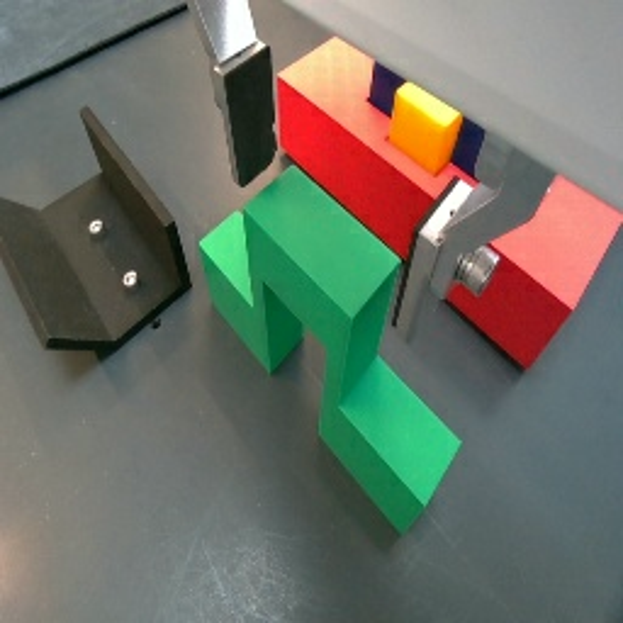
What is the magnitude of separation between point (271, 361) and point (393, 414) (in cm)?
8.0

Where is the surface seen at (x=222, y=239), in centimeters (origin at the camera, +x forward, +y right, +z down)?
(22.4, -4.8, -3.2)

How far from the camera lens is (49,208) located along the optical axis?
0.942 feet

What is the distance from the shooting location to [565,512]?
0.665 ft

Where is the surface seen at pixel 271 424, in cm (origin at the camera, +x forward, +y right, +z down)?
(22.2, -1.9, 5.0)

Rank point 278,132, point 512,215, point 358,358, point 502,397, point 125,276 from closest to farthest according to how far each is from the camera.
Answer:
point 512,215 < point 358,358 < point 502,397 < point 125,276 < point 278,132

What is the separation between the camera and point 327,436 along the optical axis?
0.692 feet

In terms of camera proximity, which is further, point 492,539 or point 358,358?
point 492,539

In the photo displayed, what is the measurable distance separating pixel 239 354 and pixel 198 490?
66mm

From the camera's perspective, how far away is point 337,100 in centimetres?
27.2

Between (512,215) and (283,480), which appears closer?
(512,215)

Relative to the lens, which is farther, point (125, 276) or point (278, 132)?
point (278, 132)

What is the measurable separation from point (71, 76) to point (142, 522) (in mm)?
350

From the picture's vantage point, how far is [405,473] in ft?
0.547

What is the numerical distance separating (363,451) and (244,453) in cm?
7.1

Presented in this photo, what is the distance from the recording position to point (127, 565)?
189 mm

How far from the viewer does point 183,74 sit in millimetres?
382

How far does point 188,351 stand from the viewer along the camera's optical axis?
243 millimetres

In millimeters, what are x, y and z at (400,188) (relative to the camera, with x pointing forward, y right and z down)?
(247, 62, -60)

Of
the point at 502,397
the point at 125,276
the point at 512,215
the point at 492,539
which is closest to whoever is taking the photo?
the point at 512,215

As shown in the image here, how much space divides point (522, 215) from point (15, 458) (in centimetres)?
25.9

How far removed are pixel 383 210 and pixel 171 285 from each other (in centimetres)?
15.2

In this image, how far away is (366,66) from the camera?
0.962ft
